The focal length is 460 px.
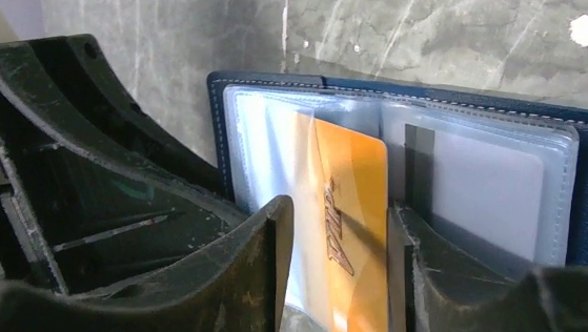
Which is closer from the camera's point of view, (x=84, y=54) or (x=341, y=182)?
(x=341, y=182)

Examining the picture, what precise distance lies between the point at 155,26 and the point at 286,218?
210 millimetres

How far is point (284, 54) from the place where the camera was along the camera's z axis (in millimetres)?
191

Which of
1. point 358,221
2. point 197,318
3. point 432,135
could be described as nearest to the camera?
point 197,318

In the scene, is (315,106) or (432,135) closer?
(432,135)

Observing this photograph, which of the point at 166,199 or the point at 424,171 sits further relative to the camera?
the point at 166,199

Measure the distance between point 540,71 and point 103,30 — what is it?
0.373 m

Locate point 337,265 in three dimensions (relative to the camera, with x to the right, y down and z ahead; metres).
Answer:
(0.016, 0.035, 0.163)

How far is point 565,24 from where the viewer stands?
96mm

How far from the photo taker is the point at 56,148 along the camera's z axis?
0.611 ft

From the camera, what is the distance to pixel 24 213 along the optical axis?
0.183 metres

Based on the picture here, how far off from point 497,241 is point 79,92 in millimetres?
182

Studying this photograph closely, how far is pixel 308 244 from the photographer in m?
0.172

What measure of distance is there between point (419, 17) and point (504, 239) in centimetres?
6.8

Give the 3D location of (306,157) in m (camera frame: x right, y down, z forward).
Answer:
(0.005, -0.003, 0.162)

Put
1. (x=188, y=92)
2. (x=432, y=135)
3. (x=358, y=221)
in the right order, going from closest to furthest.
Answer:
(x=432, y=135), (x=358, y=221), (x=188, y=92)

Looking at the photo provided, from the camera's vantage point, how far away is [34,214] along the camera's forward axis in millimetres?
182

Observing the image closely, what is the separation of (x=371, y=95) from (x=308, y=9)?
0.155 ft

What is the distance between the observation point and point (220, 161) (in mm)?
206

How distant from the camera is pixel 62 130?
0.576 ft

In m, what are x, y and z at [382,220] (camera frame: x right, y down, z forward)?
(0.028, 0.017, 0.142)

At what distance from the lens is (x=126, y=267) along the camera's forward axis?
202 mm

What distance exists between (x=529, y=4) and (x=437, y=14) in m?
0.028
